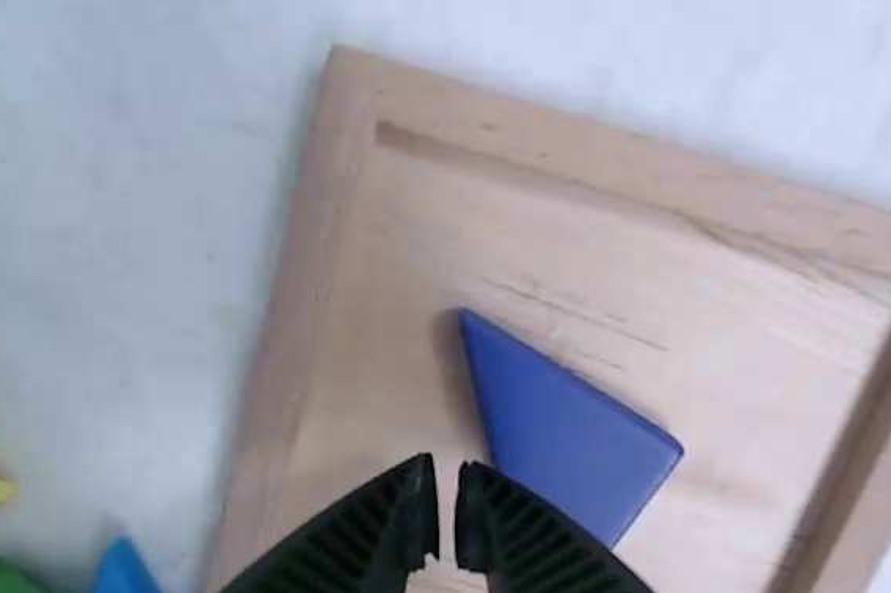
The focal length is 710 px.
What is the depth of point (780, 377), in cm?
13.4
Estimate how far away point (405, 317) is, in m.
0.13
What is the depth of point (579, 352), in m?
0.13
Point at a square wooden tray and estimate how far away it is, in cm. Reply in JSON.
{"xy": [774, 317], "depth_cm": 13.3}
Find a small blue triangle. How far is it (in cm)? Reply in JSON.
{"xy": [560, 438], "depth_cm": 13.3}
